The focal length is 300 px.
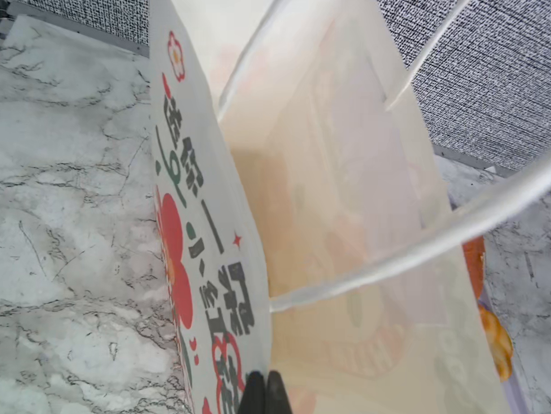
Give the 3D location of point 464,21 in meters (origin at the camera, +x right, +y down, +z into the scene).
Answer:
(0.228, -0.210, 0.384)

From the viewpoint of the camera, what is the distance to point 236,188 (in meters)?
0.097

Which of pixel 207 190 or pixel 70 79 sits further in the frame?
pixel 70 79

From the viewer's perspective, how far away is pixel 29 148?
32.3cm

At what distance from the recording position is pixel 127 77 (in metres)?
0.388

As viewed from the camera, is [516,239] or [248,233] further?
[516,239]

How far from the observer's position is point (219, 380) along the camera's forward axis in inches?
5.23

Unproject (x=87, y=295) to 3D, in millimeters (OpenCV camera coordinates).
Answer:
(-195, 86, 299)

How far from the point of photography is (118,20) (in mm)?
406

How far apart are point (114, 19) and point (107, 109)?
13.1 centimetres

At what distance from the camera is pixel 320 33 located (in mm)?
193

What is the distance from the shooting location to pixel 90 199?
1.076 feet

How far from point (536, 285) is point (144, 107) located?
2.163ft

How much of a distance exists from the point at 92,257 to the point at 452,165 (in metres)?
0.559

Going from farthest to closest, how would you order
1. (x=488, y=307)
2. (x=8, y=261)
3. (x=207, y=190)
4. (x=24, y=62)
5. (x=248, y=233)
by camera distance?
(x=488, y=307) → (x=24, y=62) → (x=8, y=261) → (x=207, y=190) → (x=248, y=233)

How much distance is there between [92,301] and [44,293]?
0.148 ft

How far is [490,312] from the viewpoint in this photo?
1.496ft

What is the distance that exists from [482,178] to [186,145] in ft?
1.909

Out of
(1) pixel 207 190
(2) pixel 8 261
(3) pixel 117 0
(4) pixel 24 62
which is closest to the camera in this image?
(1) pixel 207 190

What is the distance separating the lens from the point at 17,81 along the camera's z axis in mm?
341

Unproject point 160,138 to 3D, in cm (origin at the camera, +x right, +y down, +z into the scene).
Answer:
(-6.2, -3.4, 16.0)

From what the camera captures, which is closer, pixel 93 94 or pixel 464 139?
pixel 93 94

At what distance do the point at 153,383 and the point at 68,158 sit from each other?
248 mm
